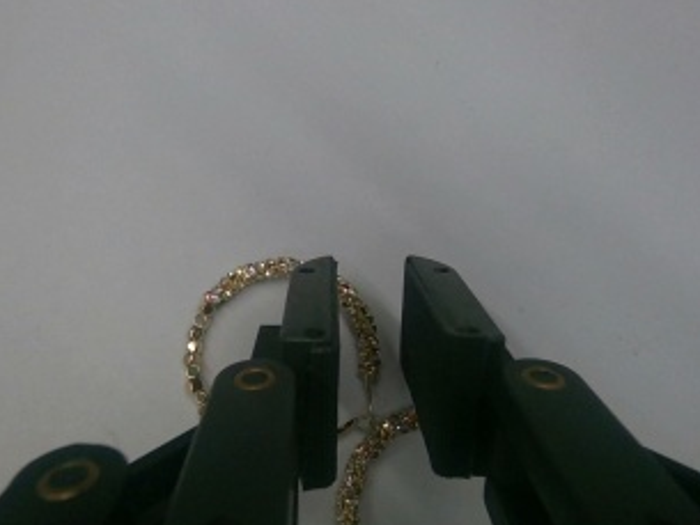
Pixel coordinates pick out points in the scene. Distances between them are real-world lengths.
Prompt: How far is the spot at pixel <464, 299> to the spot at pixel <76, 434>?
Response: 8.8 centimeters

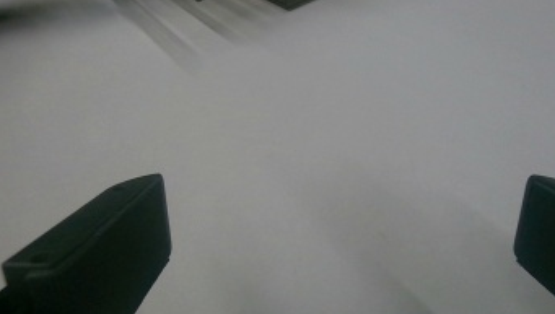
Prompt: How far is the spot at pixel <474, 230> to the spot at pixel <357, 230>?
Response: 4.6 centimeters

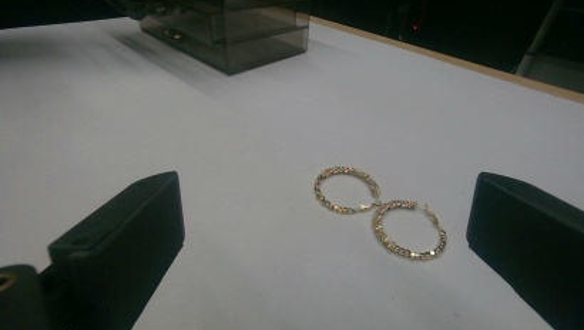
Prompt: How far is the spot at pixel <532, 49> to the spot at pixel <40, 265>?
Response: 191.1 centimeters

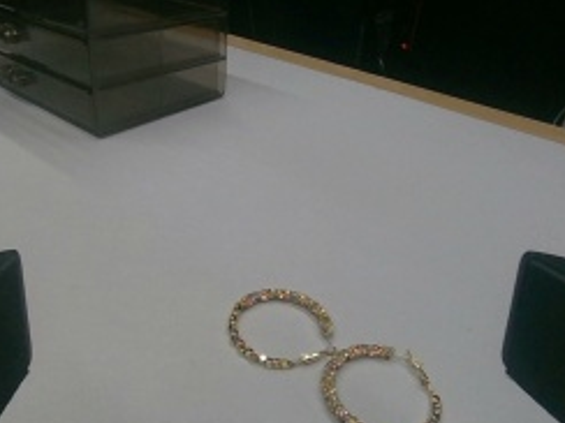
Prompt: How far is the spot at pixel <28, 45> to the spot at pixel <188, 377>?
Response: 30.7 centimeters

